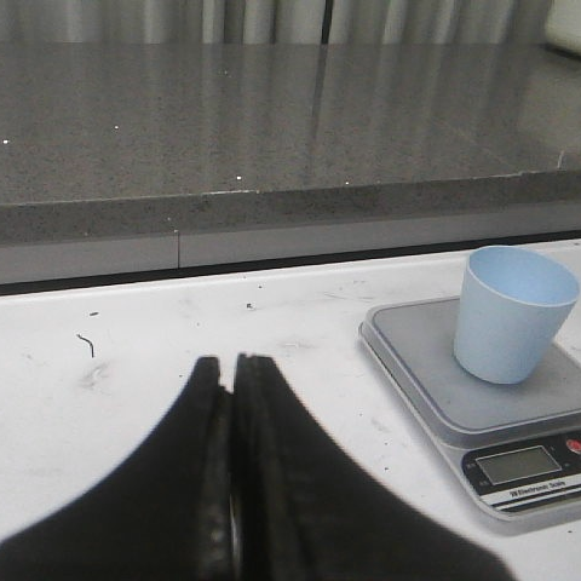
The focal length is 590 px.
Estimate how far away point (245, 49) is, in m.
1.095
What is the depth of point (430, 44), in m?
1.224
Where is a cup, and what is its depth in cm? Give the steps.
Pixel: (505, 311)
Opposite edges: (497, 382), (530, 251)
Size in pixels = √((530 - 497)² + (382 - 251)²) = 135 px
Actual size ≈ 10.0 cm
Depth = focal length × actual size / size in pixels = 590 × 10.0 / 135 = 43.7 cm
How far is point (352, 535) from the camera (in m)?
0.063
